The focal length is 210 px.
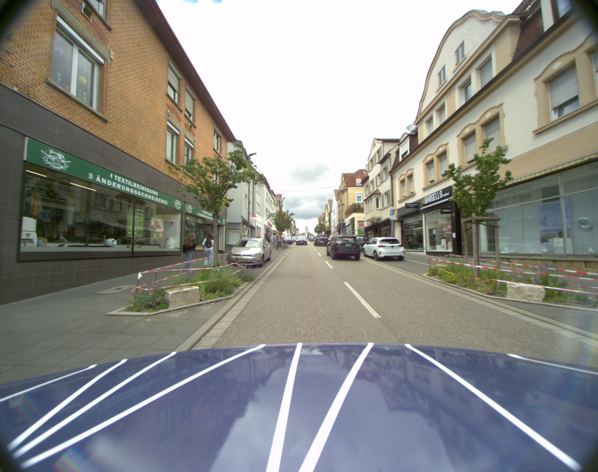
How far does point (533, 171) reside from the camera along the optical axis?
327 inches

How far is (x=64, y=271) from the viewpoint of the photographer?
5645 millimetres

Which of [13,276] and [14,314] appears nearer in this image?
[14,314]

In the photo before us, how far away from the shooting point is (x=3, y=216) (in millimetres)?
4493

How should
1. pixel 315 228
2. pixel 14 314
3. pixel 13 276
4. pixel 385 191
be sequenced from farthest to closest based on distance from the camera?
pixel 315 228, pixel 385 191, pixel 13 276, pixel 14 314

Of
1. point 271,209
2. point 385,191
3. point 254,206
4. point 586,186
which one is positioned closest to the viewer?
point 586,186

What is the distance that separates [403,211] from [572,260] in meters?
12.3

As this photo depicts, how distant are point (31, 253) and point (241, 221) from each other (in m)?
15.8

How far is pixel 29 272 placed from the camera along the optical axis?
4928 millimetres

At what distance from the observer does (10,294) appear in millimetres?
4613

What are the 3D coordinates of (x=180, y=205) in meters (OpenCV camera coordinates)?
(-6.23, -1.71, 10.90)

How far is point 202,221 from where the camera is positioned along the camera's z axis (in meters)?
13.6

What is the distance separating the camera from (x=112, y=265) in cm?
704

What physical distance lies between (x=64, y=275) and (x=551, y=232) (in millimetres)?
16502

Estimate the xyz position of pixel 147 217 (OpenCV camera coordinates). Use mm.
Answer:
(-7905, -1099, 10893)

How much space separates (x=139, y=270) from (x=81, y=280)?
7.23 feet

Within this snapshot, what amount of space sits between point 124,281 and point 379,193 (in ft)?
77.3

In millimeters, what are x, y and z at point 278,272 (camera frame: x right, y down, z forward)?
(-1009, 1605, 9919)

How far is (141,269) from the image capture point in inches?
329

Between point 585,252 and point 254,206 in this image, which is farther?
point 254,206

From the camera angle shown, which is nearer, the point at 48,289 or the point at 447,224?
the point at 48,289

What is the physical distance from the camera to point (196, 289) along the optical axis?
16.5 feet

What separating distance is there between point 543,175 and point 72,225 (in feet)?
55.5
